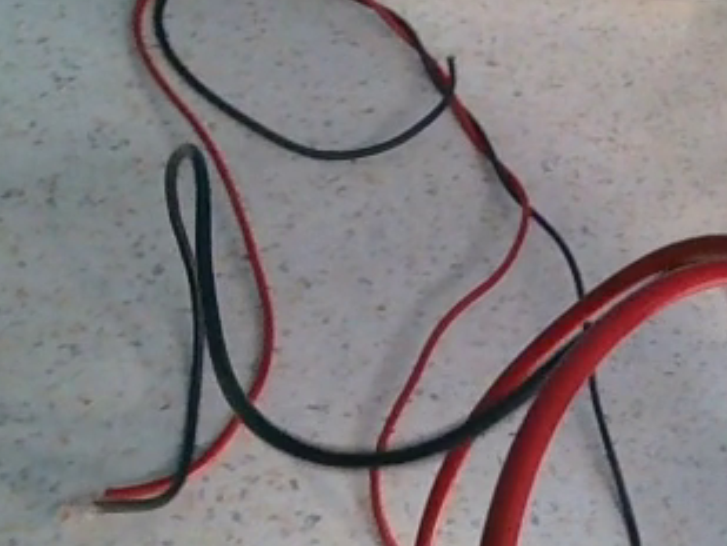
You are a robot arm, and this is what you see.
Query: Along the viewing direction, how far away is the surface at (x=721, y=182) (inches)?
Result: 17.1 inches
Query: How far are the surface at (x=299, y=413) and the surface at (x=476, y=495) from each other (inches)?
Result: 2.6 inches
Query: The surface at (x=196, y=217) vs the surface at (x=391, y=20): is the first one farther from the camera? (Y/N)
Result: N
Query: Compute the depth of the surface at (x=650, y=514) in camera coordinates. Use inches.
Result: 12.8 inches
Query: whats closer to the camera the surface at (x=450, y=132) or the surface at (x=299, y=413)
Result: The surface at (x=299, y=413)
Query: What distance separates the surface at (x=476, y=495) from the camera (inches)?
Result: 11.7 inches
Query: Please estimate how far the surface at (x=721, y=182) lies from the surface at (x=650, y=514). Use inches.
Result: 7.3 inches
